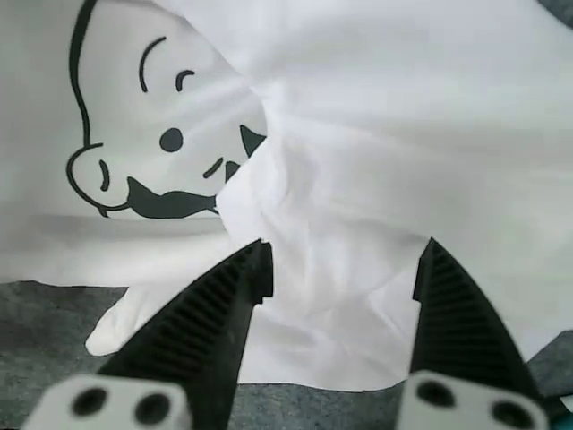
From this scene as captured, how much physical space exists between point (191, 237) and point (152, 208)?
0.021m

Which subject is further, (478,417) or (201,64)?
(201,64)

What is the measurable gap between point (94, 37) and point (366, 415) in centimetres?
23.7

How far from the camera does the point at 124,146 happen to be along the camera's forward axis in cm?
16.1

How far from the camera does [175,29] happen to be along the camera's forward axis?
0.136m

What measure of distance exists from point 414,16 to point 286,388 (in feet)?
0.657

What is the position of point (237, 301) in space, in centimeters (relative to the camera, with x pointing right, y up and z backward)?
(-1.1, -2.4, -10.5)

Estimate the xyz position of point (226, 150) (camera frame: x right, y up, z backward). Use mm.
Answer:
(-21, 22, -156)

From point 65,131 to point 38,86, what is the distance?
1.8 cm

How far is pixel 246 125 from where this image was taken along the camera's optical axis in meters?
0.150

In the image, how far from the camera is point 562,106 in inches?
5.18

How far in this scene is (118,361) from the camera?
85mm

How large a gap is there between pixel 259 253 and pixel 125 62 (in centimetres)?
8.3

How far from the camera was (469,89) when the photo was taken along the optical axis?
13.3 centimetres

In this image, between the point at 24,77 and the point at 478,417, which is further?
the point at 24,77

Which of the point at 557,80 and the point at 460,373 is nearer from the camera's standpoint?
the point at 460,373

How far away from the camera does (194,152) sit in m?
0.158

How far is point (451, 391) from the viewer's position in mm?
75

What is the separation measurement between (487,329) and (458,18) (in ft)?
0.300

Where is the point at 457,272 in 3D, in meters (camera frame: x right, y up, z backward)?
(0.047, -0.017, -0.109)

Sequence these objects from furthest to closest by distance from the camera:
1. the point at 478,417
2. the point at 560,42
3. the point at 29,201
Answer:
the point at 29,201 > the point at 560,42 > the point at 478,417

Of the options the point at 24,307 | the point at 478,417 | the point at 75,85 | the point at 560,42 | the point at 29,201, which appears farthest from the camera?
the point at 24,307

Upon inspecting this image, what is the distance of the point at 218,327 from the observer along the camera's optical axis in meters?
0.095
